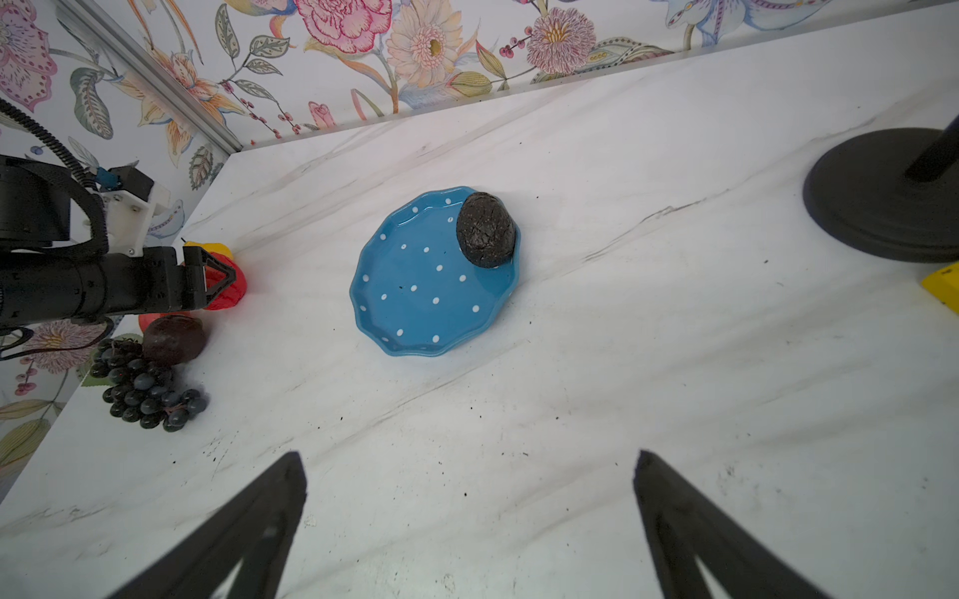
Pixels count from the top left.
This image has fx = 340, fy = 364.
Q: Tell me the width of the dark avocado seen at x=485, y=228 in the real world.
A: 2.3 inches
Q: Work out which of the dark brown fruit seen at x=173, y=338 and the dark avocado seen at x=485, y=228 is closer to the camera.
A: the dark avocado
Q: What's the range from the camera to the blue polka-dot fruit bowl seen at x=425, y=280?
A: 14.5 inches
